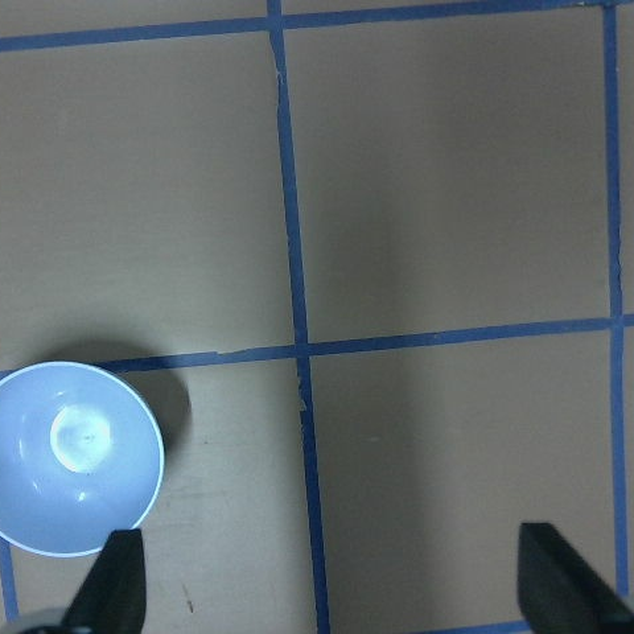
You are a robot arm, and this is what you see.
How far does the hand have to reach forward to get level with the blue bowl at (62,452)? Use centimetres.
30.1 cm ahead.

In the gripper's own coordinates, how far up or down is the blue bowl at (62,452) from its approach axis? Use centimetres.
Go 7.9 cm down.

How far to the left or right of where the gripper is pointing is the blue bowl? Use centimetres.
About 18.1 cm left.

